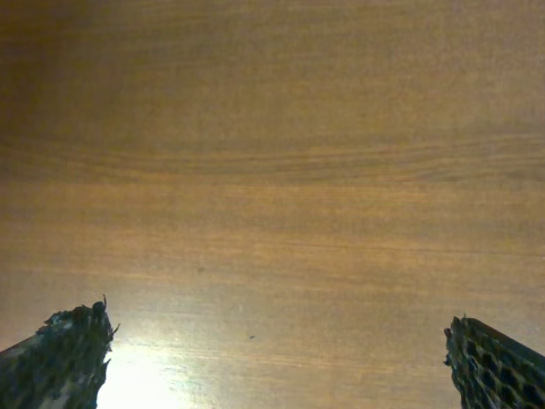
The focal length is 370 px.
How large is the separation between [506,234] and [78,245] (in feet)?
1.391

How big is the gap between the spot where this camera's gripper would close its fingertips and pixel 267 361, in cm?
27.7

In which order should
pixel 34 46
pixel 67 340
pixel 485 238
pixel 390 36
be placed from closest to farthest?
pixel 67 340
pixel 485 238
pixel 390 36
pixel 34 46

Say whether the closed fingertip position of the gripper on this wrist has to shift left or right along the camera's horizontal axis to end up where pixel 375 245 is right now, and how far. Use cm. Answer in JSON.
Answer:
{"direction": "right", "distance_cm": 9.1}

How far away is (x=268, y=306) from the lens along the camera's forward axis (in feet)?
1.151

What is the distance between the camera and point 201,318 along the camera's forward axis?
0.367 meters

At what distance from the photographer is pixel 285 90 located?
0.364m

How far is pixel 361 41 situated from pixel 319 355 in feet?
0.976

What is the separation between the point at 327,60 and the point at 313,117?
5.7 cm

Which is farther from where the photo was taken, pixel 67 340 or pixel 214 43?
pixel 214 43

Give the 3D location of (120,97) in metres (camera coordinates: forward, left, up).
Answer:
(0.410, 0.166, 0.118)

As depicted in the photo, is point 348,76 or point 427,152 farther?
point 348,76

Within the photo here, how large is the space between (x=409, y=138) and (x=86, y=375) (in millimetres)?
313

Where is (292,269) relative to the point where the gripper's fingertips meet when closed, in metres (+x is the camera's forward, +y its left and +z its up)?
(0.253, -0.017, -0.028)

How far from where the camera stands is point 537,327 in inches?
11.56

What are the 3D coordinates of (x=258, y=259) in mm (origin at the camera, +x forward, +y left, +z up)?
(357, 13, -53)

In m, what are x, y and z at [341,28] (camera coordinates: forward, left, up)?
(0.356, -0.067, 0.171)

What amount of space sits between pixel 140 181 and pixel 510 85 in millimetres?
367

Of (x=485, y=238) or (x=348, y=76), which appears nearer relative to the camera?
(x=485, y=238)

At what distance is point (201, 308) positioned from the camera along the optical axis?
0.367m

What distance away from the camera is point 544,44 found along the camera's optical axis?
30.9cm

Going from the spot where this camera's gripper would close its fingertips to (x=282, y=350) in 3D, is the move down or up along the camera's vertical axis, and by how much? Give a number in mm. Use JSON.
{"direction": "down", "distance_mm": 103}

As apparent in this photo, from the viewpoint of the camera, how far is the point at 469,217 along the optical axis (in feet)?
1.028

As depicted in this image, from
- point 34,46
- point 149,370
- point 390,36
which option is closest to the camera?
point 390,36

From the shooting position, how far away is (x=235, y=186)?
36.9 cm

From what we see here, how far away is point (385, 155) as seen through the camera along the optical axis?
33.5 cm

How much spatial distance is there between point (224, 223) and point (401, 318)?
18.7 centimetres
